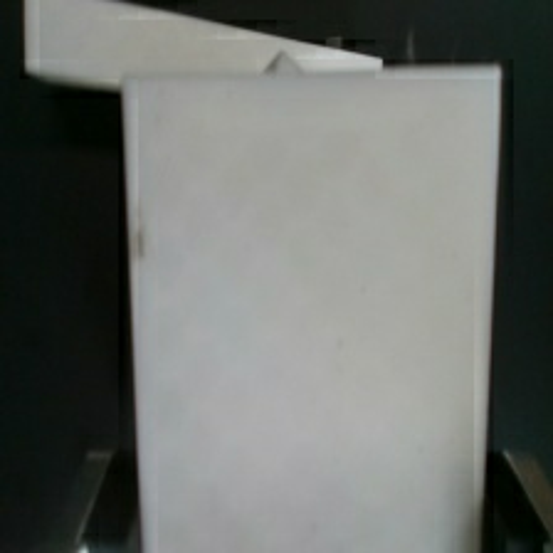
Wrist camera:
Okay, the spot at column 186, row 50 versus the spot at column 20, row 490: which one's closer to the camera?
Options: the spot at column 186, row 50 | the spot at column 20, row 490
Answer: the spot at column 186, row 50
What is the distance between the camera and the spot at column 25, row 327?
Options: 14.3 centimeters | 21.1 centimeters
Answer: 21.1 centimeters
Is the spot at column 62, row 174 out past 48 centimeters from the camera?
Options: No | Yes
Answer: No
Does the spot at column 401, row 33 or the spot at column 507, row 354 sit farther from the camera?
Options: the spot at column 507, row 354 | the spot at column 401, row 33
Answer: the spot at column 507, row 354
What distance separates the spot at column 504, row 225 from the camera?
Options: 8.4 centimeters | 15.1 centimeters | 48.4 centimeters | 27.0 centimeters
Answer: 27.0 centimeters
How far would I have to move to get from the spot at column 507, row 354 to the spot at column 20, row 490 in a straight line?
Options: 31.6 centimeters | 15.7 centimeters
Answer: 31.6 centimeters
